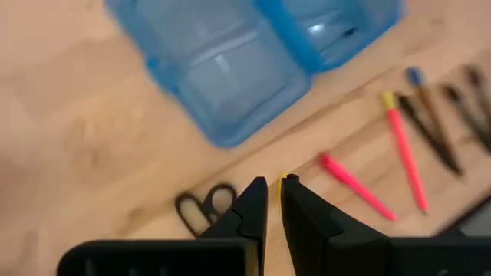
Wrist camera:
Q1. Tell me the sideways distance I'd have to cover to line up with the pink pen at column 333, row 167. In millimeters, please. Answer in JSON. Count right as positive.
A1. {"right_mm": 88}

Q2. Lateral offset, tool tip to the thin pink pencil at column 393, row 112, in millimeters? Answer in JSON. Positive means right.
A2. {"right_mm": 164}

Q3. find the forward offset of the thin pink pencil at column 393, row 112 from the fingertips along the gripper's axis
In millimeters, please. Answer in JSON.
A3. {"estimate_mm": 194}

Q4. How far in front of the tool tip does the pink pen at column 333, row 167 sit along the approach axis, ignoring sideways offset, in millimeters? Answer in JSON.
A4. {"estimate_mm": 161}

